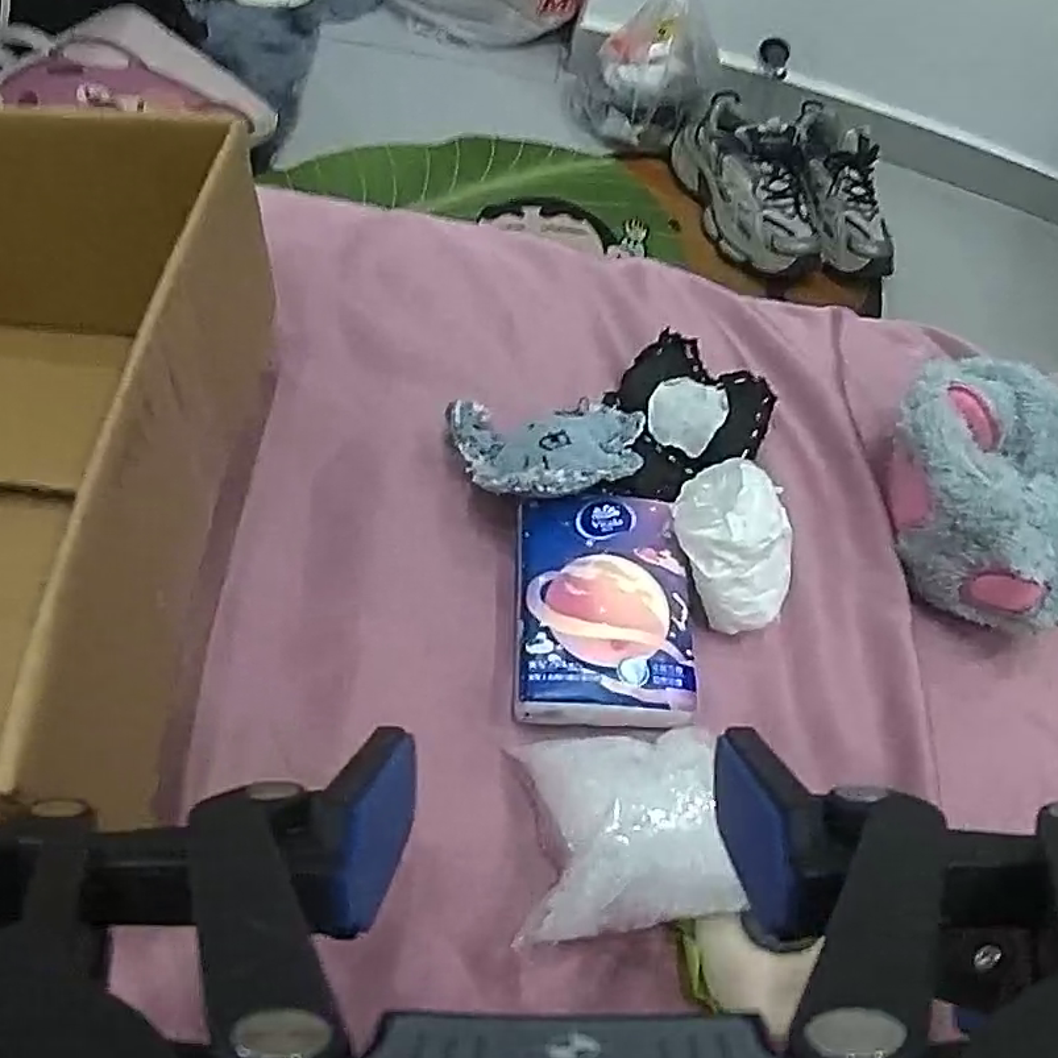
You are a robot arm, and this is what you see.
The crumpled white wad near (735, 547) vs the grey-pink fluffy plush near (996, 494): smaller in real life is the crumpled white wad.
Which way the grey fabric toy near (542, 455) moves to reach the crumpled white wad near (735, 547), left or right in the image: right.
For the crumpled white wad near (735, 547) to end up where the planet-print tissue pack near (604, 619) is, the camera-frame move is 4 centimeters to the left, 2 centimeters down and 1 centimeter back.
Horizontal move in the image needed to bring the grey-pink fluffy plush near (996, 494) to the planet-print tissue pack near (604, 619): left.
